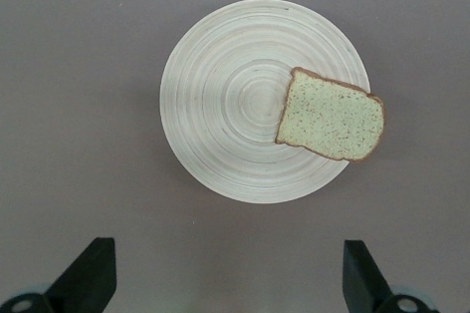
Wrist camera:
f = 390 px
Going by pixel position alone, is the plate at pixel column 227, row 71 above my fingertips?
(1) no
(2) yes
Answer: 2
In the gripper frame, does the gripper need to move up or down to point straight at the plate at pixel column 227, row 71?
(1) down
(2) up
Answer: 2
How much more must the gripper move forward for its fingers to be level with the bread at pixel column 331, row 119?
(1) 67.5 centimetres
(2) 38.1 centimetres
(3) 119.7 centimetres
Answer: 2
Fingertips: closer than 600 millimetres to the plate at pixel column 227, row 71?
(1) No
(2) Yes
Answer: 2
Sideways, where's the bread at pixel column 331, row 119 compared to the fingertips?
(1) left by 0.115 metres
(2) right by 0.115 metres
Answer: 2
